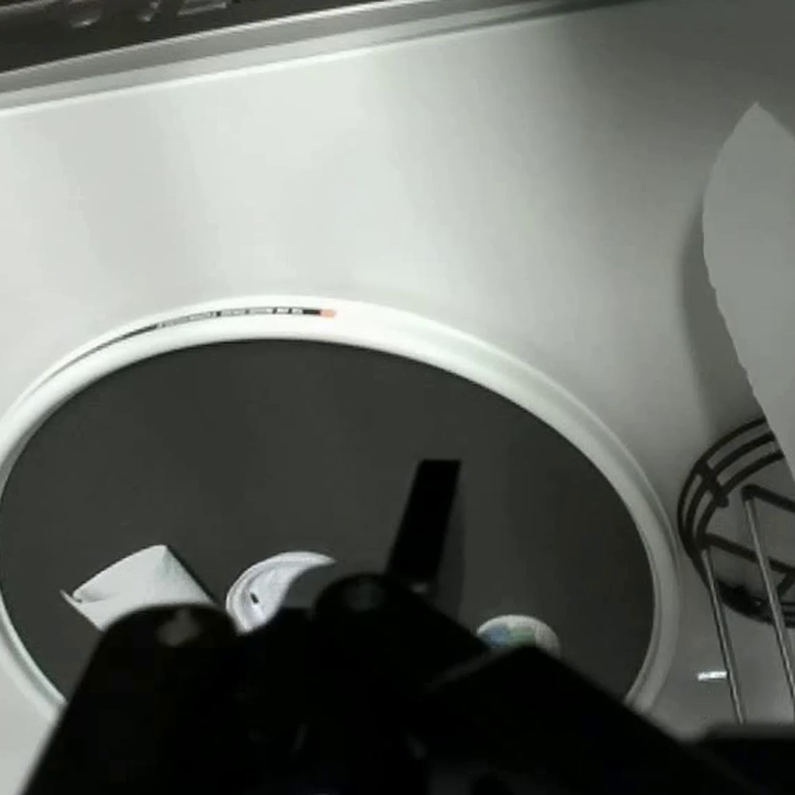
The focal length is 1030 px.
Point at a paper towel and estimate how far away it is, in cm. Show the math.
Location: (146, 581)
Edges: (67, 600), (189, 573)
Size in the image = sqrt((189 - 67)**2 + (600 - 573)**2) = 125 px
Actual size ~ 8.2 cm
Depth = focal length * actual size / size in the image = 1030 * 8.2 / 125 = 67.6 cm
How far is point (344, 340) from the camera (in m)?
0.546
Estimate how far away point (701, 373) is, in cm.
58.7
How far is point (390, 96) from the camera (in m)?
0.499
